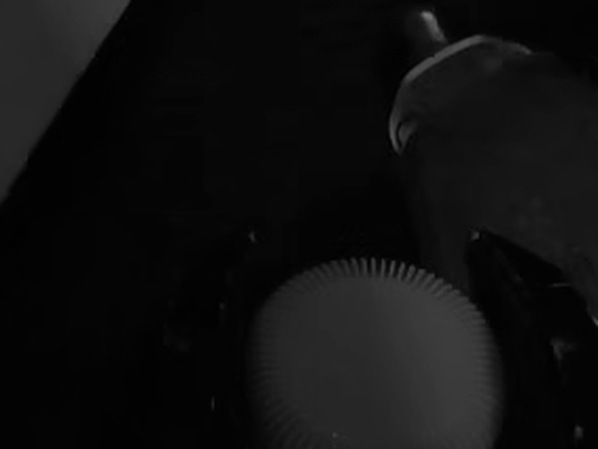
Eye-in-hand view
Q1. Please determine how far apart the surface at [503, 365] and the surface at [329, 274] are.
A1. Around 0.8 in, point to point.

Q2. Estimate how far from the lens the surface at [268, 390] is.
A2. Somewhere near 3.4 in.

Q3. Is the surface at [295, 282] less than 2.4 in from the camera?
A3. No

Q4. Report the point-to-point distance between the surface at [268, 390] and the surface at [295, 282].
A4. approx 0.5 in

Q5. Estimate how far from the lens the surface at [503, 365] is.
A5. It's 3.6 in away.

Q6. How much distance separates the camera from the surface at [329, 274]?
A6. About 3.8 in from the camera.

